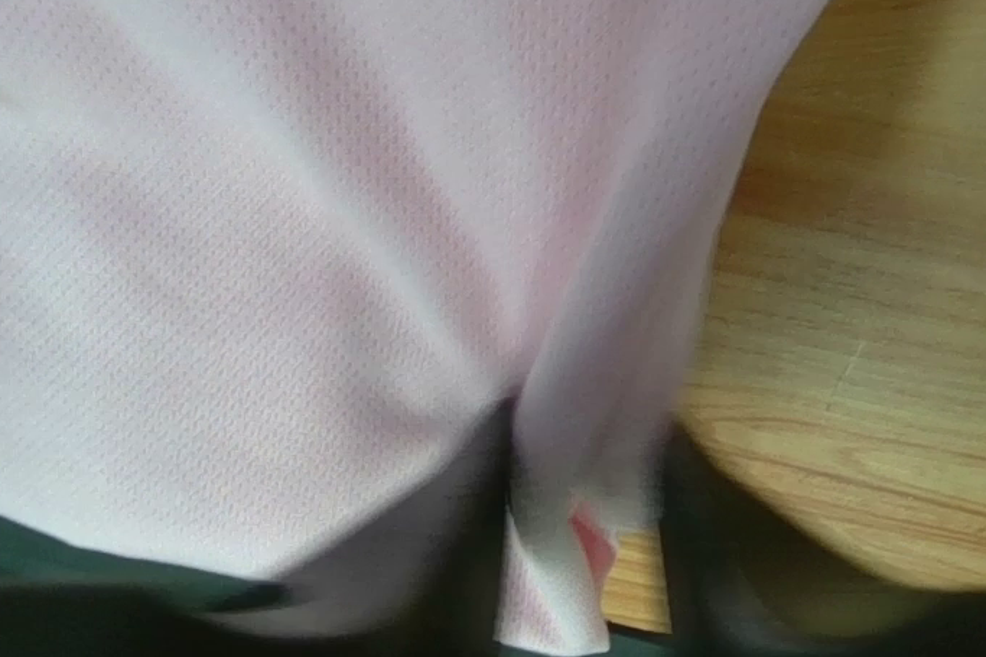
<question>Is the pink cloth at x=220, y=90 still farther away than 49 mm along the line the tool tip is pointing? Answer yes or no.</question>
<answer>no</answer>
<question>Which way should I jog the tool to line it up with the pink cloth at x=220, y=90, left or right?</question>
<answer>left</answer>
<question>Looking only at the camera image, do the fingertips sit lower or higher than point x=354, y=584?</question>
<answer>higher</answer>
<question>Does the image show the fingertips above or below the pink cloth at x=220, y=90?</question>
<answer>below</answer>
